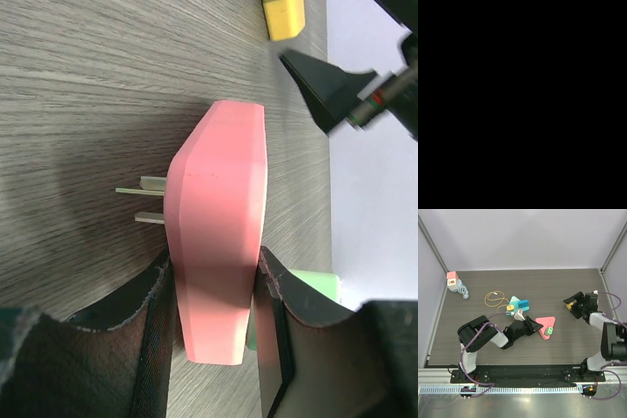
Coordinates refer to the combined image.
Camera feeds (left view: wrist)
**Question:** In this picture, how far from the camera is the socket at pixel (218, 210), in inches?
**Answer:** roughly 4.1 inches

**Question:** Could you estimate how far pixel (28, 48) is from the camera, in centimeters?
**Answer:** roughly 11.5 centimeters

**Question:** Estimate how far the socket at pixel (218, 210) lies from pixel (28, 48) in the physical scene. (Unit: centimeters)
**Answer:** roughly 8.3 centimeters

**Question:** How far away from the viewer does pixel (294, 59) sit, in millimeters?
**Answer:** roughly 302 millimeters

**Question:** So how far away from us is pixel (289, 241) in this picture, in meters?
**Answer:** roughly 0.369 meters

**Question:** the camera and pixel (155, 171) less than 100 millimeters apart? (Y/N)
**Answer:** N

